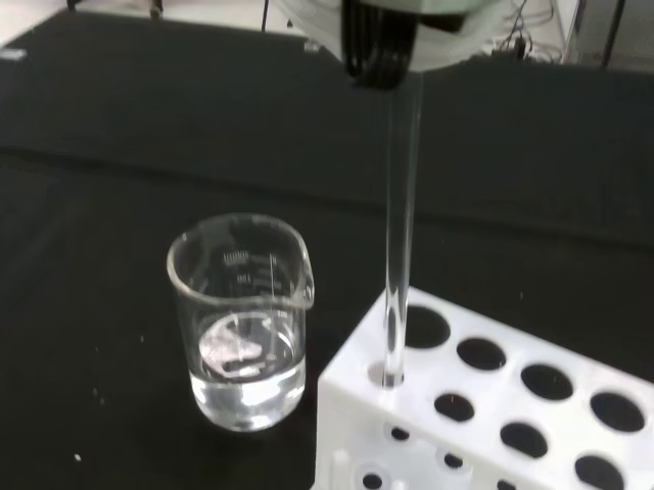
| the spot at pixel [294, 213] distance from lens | 0.492 metres |
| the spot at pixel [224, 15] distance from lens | 2.909 metres |
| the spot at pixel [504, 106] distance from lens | 0.639 metres |
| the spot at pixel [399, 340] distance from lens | 0.235 metres |
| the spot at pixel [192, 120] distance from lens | 0.603 metres |
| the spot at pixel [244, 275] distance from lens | 0.349 metres |
